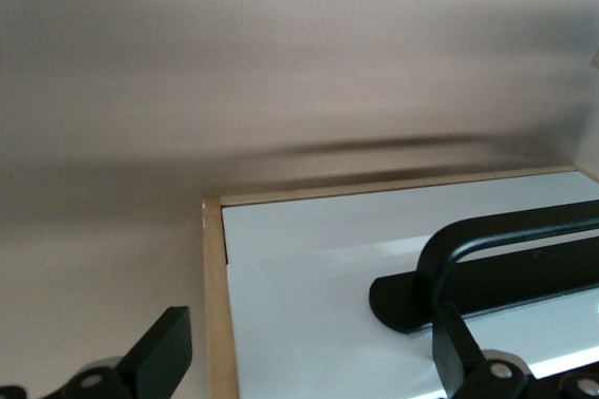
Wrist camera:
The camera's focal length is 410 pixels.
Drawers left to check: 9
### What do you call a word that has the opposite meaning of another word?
It is called an antonym.

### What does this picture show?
A dark gripper is close to a black handle on a pale panel with a light wooden edge, next to a plain wall.

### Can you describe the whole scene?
A pale, slightly shiny panel with a wood-coloured border fills the lower right, and a black handle on a rounded backing plate is fixed to it. Dark gripper fingers reach in from the bottom of the view. Behind and above is a plain beige-grey surface with soft shadows.

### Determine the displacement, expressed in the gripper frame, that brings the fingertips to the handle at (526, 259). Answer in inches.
Right by 4.5 inches, up by 0.0 inches, forward by 2.4 inches.

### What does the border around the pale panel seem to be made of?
Light-coloured wood

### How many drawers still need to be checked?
There are 9 drawers left to check.

